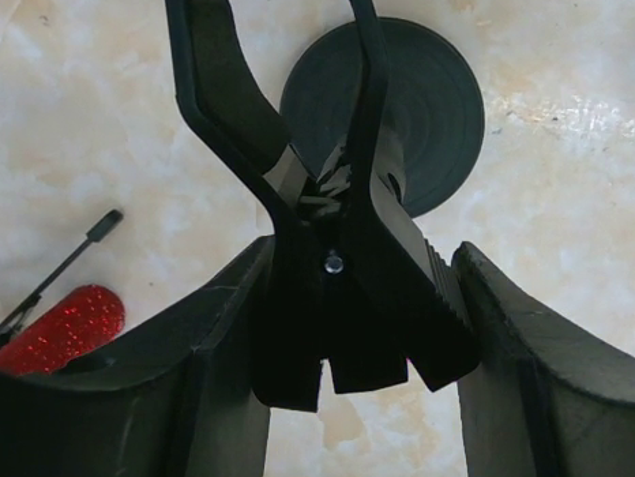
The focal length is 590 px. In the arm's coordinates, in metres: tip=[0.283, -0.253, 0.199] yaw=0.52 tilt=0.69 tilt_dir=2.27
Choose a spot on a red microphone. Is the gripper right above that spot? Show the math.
Red microphone: at (79, 325)
Going straight down, the gripper lands at: (363, 257)
Offset right in the image ≈ -0.181 m
Offset up in the image ≈ -0.092 m
Image right, in the arm's axes = (cos(yaw), sin(yaw)) = (cos(0.52), sin(0.52)) = (0.868, 0.497)
Image up, in the arm's axes = (-sin(yaw), cos(yaw)) = (-0.497, 0.868)
Move = offset right × image right + offset up × image up = -0.181 × (0.868, 0.497) + (-0.092) × (-0.497, 0.868) = (-0.111, -0.170) m
Target = tip + move = (0.283, -0.253) + (-0.111, -0.170) = (0.172, -0.423) m
Distance to move = √((-0.111)² + (-0.170)²) = 0.203 m
Lined up (within 0.02 m)? 0.203 ≥ 0.02, so no
